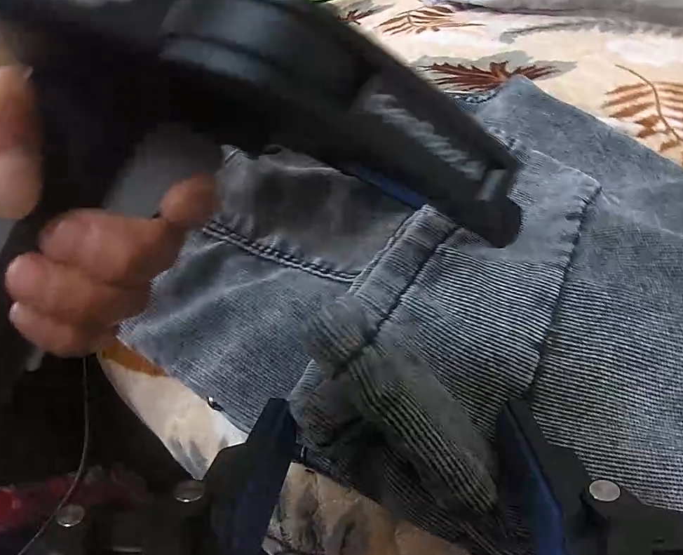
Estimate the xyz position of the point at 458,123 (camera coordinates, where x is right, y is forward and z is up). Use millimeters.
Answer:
(24, 84, 33)

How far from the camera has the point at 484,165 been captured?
92mm

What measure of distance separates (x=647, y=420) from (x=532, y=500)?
5.3 centimetres

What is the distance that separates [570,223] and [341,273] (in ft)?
0.310

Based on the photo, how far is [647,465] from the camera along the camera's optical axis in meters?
0.090

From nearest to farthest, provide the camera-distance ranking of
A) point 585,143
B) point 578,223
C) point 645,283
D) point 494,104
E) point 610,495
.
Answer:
point 610,495 → point 645,283 → point 578,223 → point 585,143 → point 494,104

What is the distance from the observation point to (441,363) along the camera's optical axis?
0.438 feet

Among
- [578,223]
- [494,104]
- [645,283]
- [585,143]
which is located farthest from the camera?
[494,104]

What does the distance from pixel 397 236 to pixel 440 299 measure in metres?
0.034

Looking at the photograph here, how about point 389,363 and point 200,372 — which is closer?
point 389,363

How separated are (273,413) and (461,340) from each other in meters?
0.065

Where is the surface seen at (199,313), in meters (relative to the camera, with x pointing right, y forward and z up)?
(-0.059, 0.171, -0.014)

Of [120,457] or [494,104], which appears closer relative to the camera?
[494,104]

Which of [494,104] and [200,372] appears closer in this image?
[200,372]

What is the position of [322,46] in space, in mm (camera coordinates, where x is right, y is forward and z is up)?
(-4, 68, 40)

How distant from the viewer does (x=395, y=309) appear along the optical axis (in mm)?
151

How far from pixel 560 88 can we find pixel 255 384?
0.301 metres

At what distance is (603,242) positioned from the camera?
134mm

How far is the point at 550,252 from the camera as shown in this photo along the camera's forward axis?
0.461ft

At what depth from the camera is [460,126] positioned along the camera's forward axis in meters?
0.085

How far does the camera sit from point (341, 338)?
133mm

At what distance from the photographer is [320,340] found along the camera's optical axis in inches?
5.26

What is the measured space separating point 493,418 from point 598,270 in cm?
6.3
